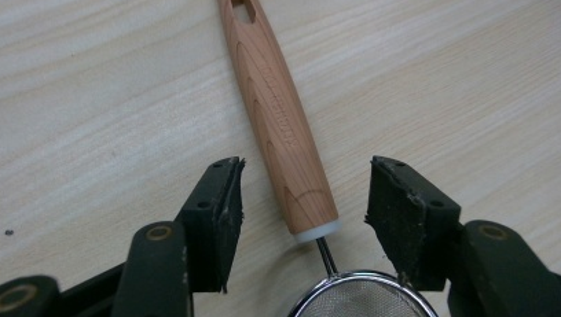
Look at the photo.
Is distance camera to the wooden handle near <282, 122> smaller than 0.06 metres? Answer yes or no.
No
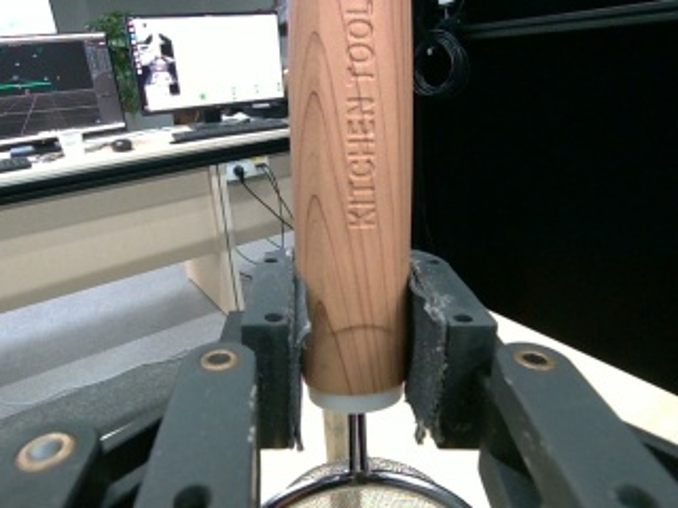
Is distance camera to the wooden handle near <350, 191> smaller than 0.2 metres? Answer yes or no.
Yes
